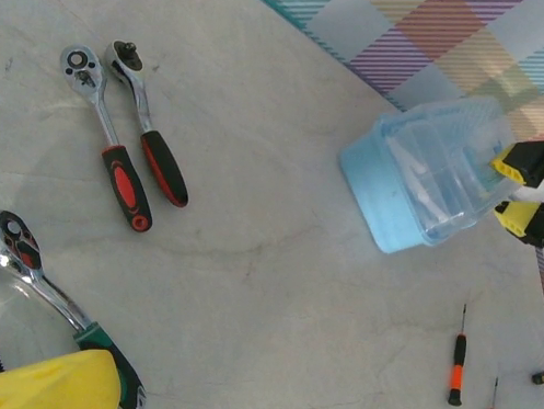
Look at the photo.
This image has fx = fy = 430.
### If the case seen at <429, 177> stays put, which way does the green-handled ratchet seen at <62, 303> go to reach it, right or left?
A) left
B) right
B) right

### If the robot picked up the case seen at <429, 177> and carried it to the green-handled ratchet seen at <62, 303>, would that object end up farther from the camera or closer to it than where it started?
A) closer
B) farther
A) closer

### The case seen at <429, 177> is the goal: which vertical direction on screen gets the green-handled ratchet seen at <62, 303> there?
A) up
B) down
A) up

